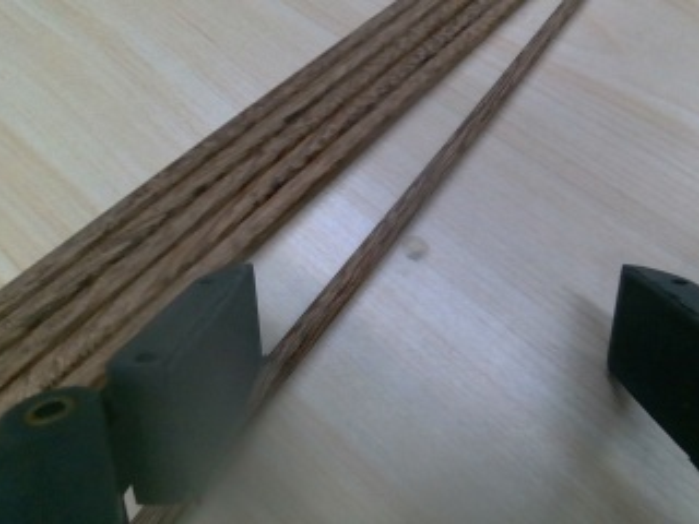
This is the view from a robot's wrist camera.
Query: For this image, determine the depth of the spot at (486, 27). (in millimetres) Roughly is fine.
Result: 135 mm
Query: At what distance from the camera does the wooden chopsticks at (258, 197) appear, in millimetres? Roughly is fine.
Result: 117 mm
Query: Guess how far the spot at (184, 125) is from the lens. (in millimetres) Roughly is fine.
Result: 133 mm
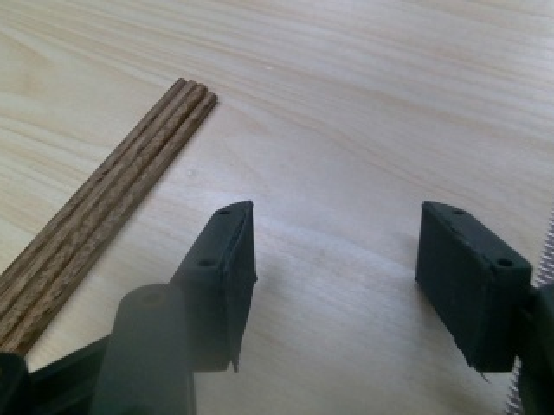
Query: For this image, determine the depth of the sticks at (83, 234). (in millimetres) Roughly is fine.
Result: 128 mm
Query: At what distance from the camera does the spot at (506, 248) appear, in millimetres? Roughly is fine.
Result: 70 mm
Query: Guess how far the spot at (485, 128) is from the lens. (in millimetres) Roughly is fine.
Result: 124 mm
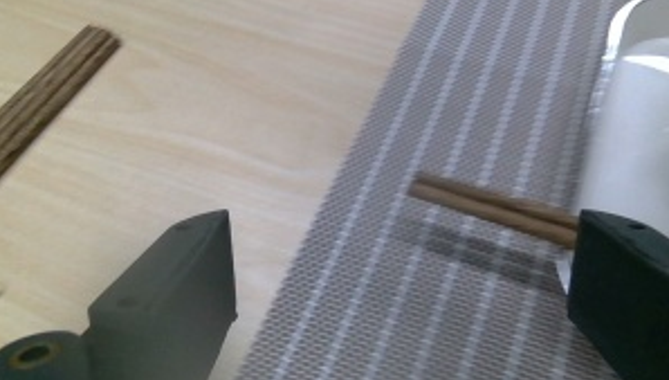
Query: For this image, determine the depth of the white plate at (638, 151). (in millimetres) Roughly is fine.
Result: 169 mm
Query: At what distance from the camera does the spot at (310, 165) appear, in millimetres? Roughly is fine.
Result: 185 mm
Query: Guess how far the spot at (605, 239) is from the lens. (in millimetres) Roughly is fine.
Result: 83 mm
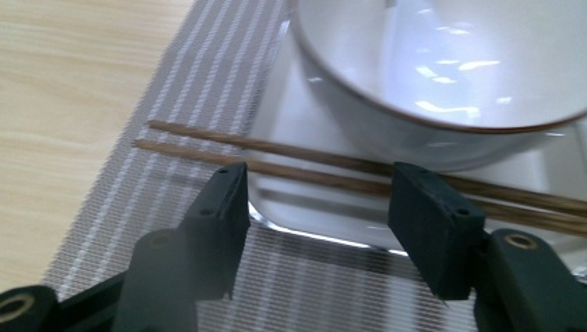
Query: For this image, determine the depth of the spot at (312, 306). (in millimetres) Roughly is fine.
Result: 125 mm
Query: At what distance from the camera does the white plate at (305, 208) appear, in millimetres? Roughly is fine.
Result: 143 mm
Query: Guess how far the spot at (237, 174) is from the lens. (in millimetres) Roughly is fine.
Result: 90 mm
